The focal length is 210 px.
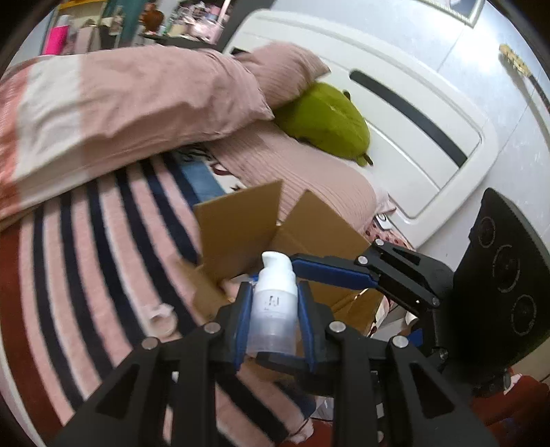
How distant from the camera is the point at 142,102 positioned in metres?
0.297

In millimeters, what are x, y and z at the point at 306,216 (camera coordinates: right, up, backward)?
(43, 21, -281)

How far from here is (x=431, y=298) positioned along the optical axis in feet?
0.350

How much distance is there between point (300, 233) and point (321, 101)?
496mm

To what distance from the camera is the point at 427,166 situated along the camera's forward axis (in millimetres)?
551

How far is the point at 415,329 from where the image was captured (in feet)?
0.372

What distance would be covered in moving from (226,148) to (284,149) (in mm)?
159

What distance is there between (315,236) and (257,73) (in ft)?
1.454

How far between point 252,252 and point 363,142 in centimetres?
53.0

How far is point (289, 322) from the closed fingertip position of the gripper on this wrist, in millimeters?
34

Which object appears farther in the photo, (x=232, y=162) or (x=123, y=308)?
(x=232, y=162)

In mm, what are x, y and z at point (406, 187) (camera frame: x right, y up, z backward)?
(464, 157, -620)

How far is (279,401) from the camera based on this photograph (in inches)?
9.10

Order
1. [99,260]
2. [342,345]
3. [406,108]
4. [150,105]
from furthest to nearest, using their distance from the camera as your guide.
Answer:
1. [406,108]
2. [150,105]
3. [99,260]
4. [342,345]

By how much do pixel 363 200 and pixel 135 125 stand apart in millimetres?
558

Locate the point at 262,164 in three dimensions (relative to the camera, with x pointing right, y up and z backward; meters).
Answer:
(-0.028, 0.166, -0.491)

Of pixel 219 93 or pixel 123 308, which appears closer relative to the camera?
pixel 123 308

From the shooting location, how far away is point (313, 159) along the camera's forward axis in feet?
1.872

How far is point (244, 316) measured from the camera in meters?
0.089

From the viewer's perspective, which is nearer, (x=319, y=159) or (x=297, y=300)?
(x=297, y=300)

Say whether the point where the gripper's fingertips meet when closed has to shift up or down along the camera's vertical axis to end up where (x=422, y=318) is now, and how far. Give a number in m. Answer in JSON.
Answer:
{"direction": "down", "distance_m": 0.023}

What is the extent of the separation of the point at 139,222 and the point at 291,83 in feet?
1.680

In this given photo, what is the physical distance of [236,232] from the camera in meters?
0.238

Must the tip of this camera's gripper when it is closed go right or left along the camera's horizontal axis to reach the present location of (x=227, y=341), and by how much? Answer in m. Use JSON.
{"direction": "left", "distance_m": 0.018}

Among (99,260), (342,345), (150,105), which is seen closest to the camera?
(342,345)

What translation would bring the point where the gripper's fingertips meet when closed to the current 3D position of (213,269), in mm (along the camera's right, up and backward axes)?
(-72, -9, -110)

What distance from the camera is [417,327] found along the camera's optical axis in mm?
110
